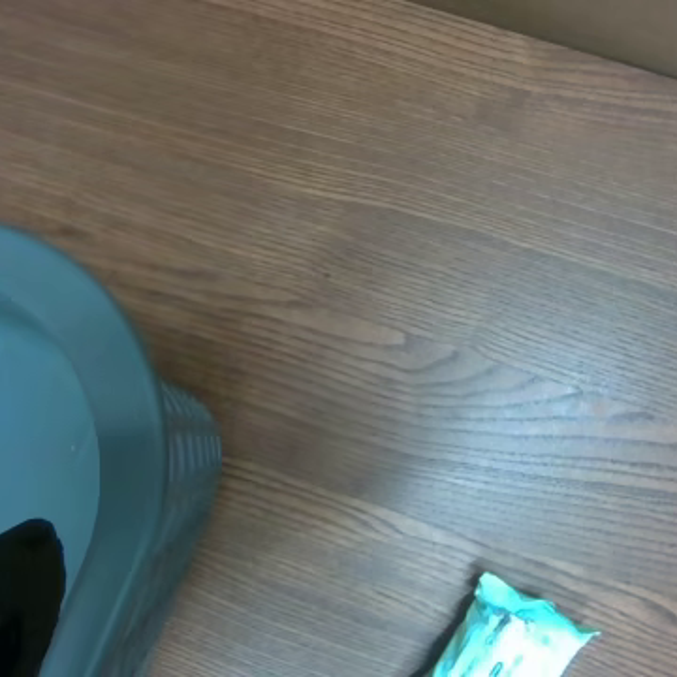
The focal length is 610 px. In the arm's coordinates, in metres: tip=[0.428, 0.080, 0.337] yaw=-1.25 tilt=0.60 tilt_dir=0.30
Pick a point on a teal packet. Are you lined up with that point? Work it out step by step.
Teal packet: at (516, 640)
Going straight down, the gripper lands at: (364, 457)
Gap right in the picture ≈ 0.099 m
Gap up in the picture ≈ -0.112 m
Picture right, in the arm's axes = (cos(yaw), sin(yaw)) = (cos(-1.25), sin(-1.25)) = (0.315, -0.949)
Picture up, in the arm's axes = (-sin(yaw), cos(yaw)) = (0.949, 0.315)
Move = gap right * picture right + gap up * picture up = 0.099 * (0.315, -0.949) + (-0.112) * (0.949, 0.315) = (-0.075, -0.129) m
New position = tip + move = (0.428, 0.080) + (-0.075, -0.129) = (0.353, -0.049) m
Length of the move = sqrt((-0.075)^2 + (-0.129)^2) = 0.149 m
Lined up (within 0.02 m)? 0.149 >= 0.02, so no
